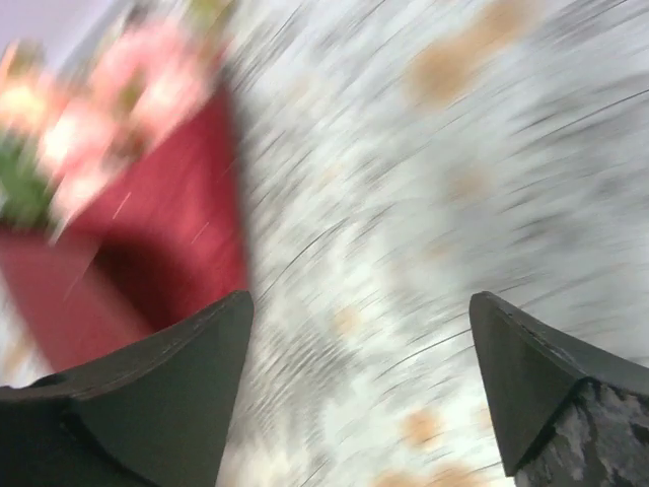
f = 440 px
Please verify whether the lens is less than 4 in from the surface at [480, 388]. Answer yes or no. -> No.
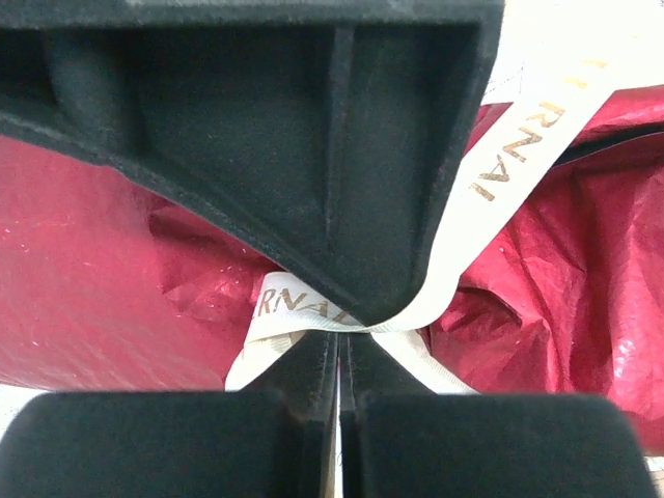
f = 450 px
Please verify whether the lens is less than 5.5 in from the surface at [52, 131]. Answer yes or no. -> Yes.
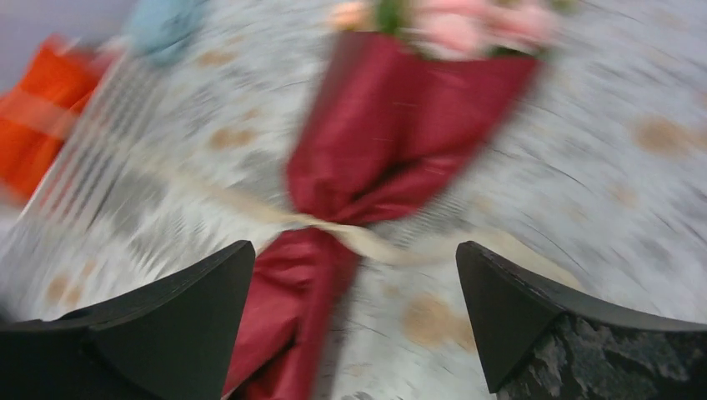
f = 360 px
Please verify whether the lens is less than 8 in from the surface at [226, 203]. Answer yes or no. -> No.
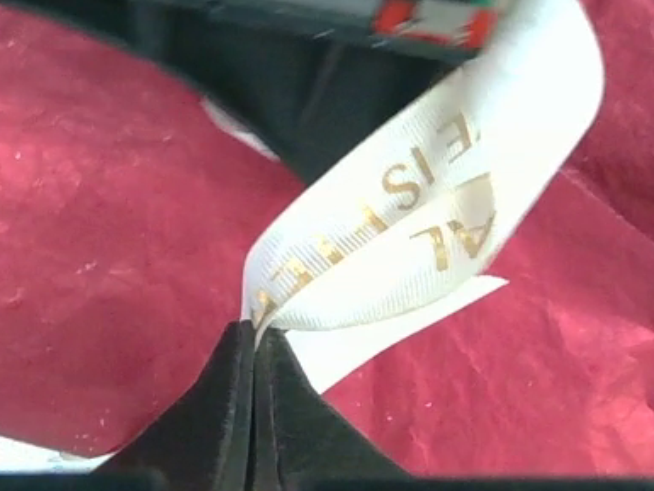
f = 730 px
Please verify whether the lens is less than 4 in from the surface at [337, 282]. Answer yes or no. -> No.
